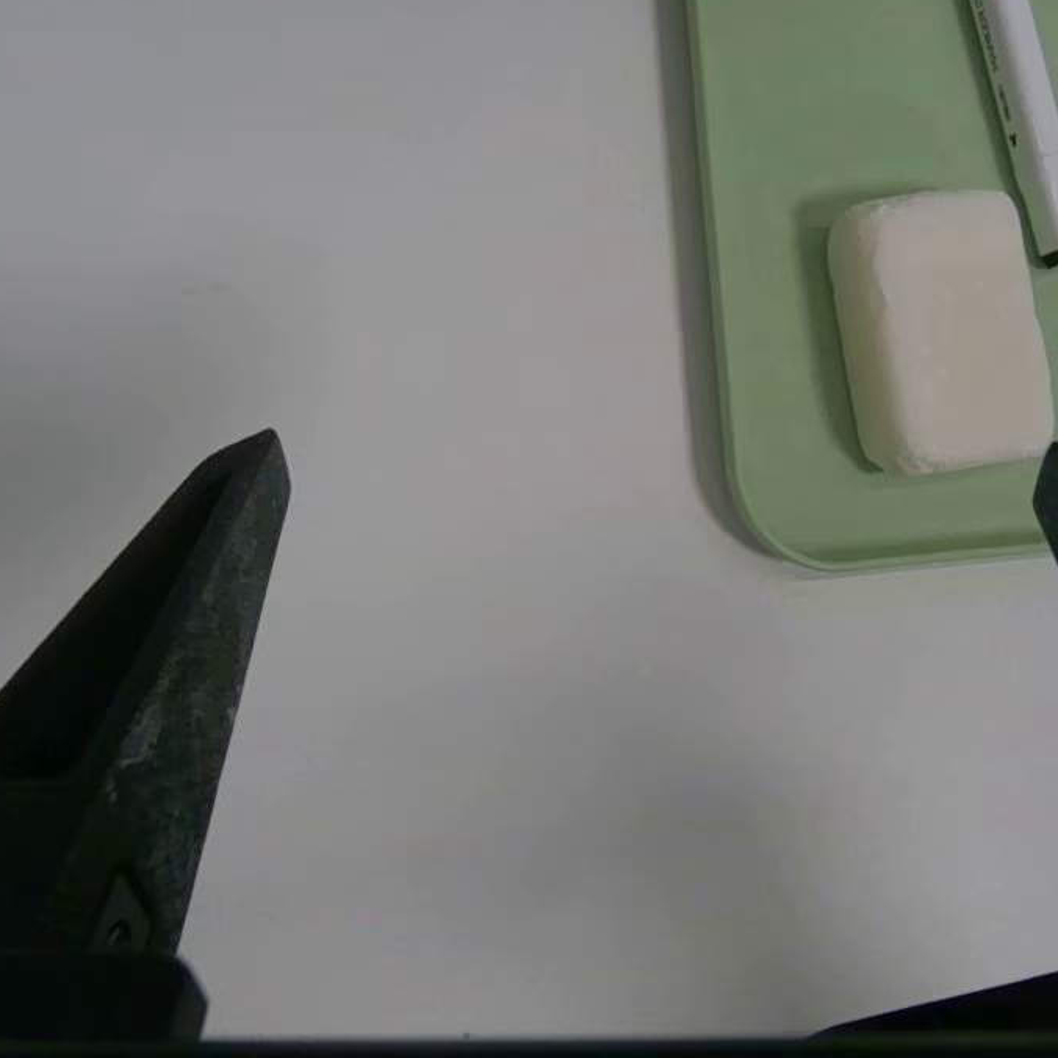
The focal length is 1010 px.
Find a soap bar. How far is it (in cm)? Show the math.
Location: (927, 254)
Edge pixels: (918, 194), (963, 468)
Size in the image = √((963 - 918)² + (468 - 194)²) = 278 px
Physical size ≈ 8.4 cm
Distance from the camera = focal length × physical size / size in the image = 1010 × 8.4 / 278 = 30.5 cm
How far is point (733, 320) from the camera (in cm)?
31.6
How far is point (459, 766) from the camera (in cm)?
28.7
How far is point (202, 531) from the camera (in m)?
0.102
